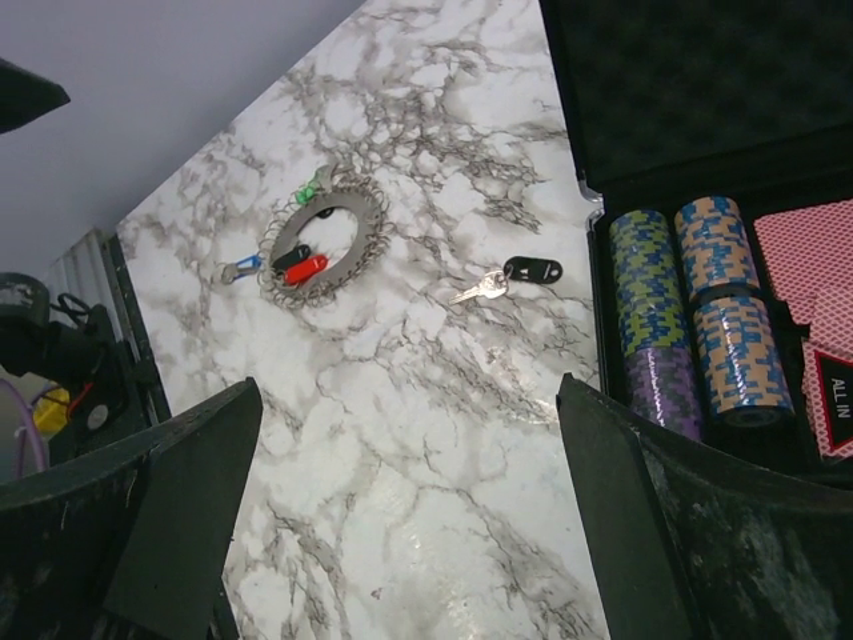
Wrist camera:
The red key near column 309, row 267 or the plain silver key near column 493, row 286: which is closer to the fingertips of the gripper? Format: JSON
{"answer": "plain silver key"}
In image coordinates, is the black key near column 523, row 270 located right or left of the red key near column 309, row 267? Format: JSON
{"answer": "right"}
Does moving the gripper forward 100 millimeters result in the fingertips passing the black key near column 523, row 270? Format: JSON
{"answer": false}
